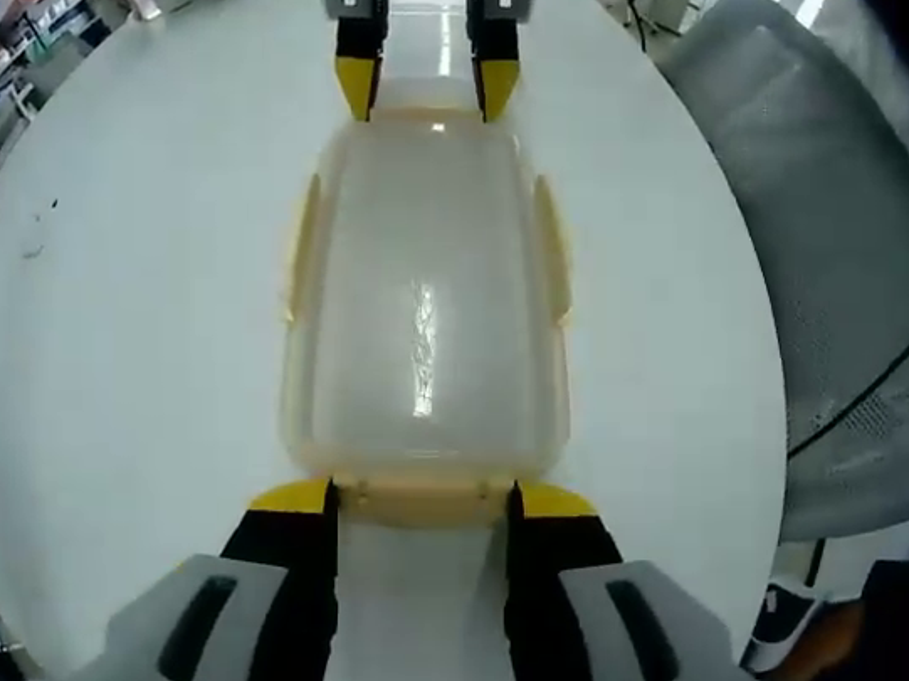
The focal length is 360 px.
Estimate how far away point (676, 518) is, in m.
0.113
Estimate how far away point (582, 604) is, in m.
0.046
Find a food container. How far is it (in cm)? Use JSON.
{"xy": [425, 397], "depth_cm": 12.4}
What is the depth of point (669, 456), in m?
0.123
